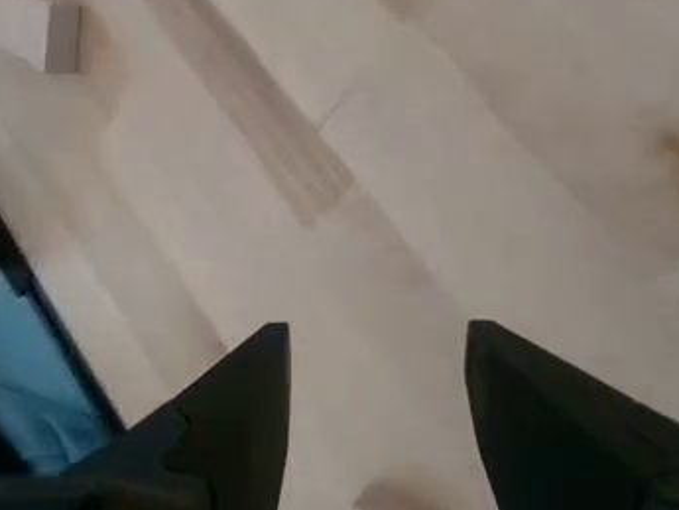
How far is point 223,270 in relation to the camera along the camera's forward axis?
0.24 metres

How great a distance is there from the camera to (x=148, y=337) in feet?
0.92

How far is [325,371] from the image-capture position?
8.80 inches

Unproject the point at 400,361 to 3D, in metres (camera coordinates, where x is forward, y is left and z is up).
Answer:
(0.205, -0.019, -0.034)

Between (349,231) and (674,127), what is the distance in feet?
0.32

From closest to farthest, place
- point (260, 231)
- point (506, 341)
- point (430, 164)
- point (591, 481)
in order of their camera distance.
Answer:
point (591, 481) < point (506, 341) < point (430, 164) < point (260, 231)

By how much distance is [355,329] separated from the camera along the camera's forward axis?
212 mm

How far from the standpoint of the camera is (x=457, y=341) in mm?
192

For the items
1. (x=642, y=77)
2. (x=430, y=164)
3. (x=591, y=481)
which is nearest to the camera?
(x=591, y=481)

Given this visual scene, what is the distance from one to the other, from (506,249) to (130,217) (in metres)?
0.16

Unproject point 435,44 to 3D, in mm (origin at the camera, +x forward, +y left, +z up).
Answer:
(175, -26, 58)

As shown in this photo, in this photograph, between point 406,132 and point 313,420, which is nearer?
point 406,132

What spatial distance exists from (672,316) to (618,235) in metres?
0.02

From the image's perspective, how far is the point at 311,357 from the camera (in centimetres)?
22.6

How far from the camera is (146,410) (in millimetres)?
291

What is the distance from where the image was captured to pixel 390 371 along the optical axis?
20.7cm

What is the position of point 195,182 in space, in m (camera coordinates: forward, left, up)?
(0.241, 0.055, 0.028)

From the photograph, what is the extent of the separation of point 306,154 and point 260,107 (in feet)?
0.08

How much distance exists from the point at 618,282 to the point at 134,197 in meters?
0.19

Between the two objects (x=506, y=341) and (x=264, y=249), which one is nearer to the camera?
(x=506, y=341)

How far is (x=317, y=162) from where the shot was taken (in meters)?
0.21

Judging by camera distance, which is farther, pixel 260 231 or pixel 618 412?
pixel 260 231

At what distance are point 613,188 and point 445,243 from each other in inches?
1.89
